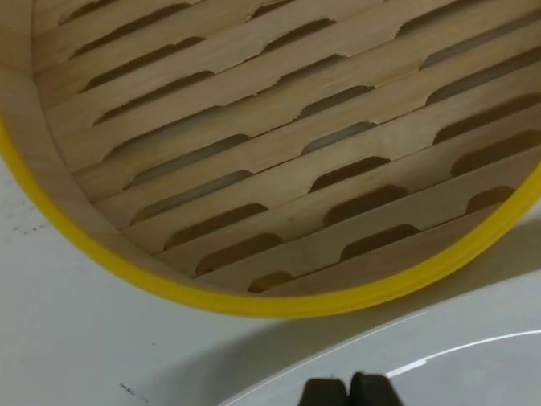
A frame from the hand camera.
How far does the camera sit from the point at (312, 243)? 27.5 centimetres
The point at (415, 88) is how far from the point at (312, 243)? 7.0 centimetres
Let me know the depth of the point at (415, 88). 27.0 centimetres
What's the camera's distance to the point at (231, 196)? 28.2 centimetres
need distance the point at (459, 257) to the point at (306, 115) 8.6 centimetres
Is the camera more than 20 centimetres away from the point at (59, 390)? Yes
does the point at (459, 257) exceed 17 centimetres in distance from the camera Yes
